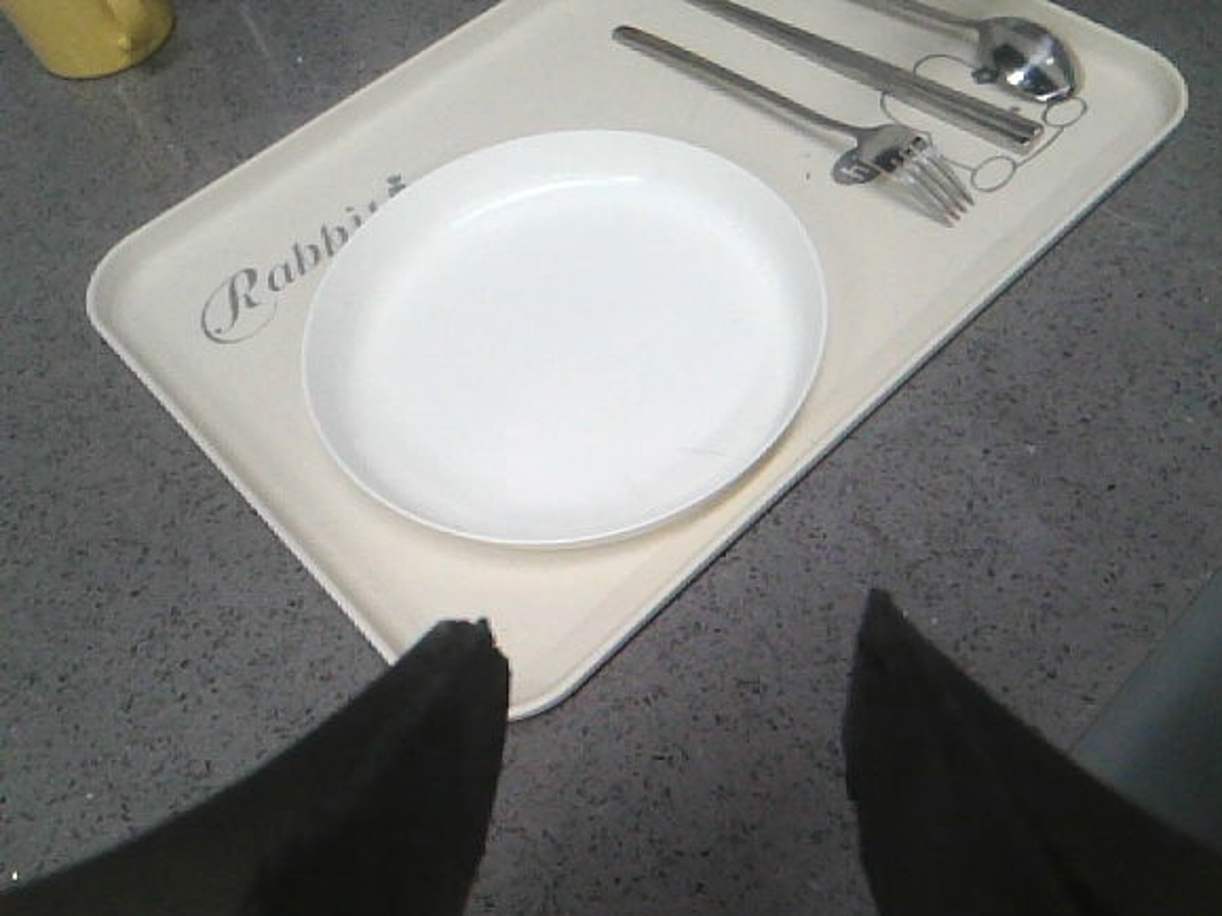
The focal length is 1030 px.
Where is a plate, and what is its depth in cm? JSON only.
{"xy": [564, 338], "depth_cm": 37.8}
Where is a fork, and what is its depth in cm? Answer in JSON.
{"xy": [893, 148], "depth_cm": 41.9}
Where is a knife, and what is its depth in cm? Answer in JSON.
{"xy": [974, 115], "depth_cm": 42.3}
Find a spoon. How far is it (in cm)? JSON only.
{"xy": [1020, 53], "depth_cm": 42.9}
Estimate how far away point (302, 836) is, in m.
0.074
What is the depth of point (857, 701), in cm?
12.1
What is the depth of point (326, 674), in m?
0.320
